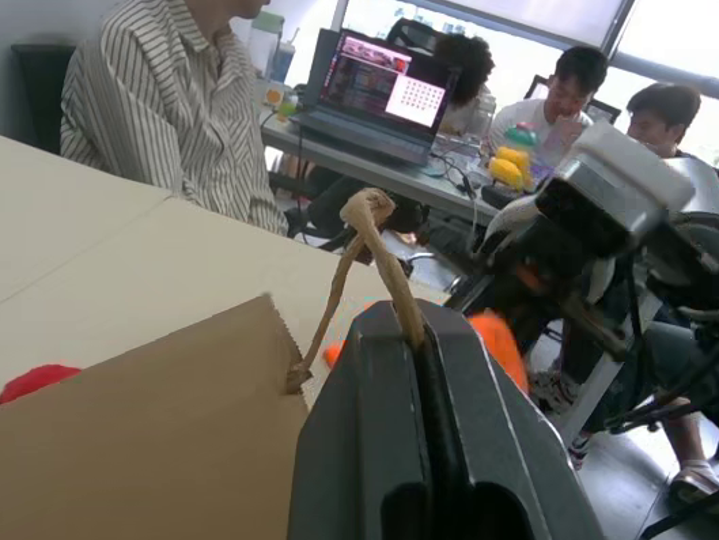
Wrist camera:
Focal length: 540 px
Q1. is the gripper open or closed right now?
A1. closed on a twisted handle

Q2. How far is the spot at pixel (41, 286) from the spot near (386, 85)?
A2. 101.1 cm

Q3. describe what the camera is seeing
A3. A dark gripper holds the twisted paper handle of a brown bag by a pale table, with another robot arm on the right and people sitting around an office with a laptop.

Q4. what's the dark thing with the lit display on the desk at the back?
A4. a laptop

Q5. Along the viewing direction, how far away is the spot at pixel (431, 369)?
A5. 7.3 cm

Q6. Which is further into the scene, the spot at pixel (509, 400) or the spot near (386, 85)?
A6. The spot near (386, 85)

Q7. Would you say the spot at pixel (41, 286) lies more than 20 cm from where the camera is?
A7. Yes

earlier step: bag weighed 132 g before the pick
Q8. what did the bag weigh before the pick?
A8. The bag weighed 132 g before the pick.

